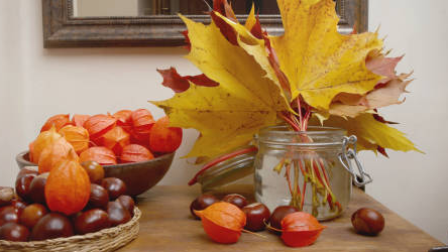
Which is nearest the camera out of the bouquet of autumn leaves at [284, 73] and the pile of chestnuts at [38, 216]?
the pile of chestnuts
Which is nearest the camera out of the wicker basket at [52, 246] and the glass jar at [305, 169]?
the wicker basket
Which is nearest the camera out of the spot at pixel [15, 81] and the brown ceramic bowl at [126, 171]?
the brown ceramic bowl at [126, 171]
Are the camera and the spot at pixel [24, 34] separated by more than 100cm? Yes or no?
no
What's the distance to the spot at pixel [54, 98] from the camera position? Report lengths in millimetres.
around 750mm
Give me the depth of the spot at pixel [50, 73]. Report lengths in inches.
around 29.4in
